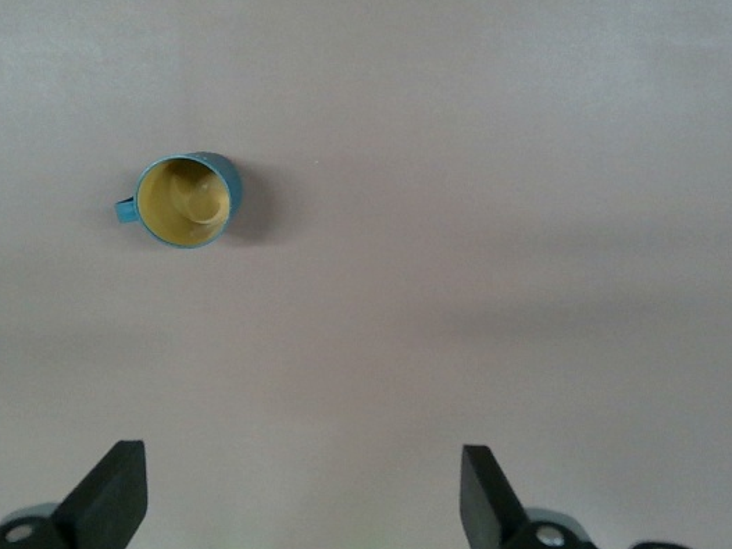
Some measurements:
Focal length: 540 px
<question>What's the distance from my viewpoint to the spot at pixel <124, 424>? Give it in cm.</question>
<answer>61.5 cm.</answer>
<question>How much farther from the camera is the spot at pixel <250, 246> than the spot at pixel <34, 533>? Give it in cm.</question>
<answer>46.0 cm.</answer>
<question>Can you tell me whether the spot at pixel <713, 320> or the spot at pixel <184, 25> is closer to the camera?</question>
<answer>The spot at pixel <184, 25>.</answer>
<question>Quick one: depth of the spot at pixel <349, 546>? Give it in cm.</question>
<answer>68.2 cm.</answer>
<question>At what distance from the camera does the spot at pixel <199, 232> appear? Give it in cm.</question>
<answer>52.6 cm.</answer>
